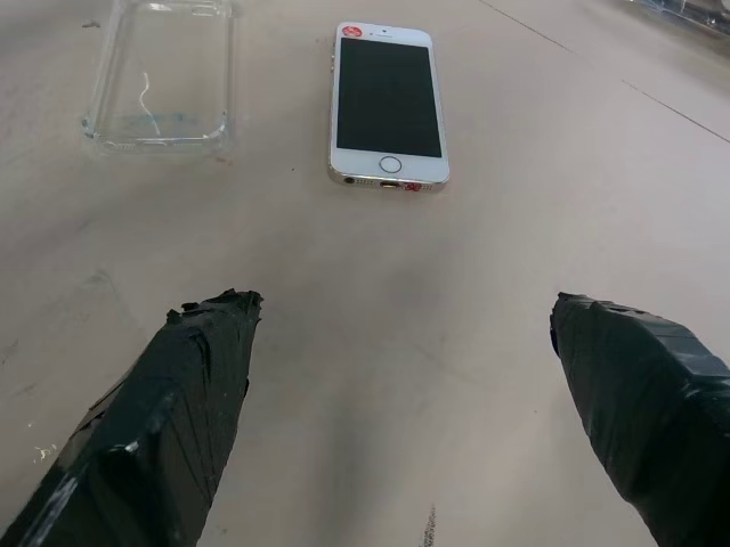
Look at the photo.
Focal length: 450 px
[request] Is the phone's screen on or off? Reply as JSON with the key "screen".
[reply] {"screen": "off"}
[request] Can you see whether the phone at (387, 103) or the point at (402, 303) is farther from the camera? Answer in a sentence.
[reply] The phone at (387, 103) is the more distant one.
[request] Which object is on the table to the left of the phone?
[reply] A clear plastic container
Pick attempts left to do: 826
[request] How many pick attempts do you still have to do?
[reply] 826 pick attempts
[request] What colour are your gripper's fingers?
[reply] Black
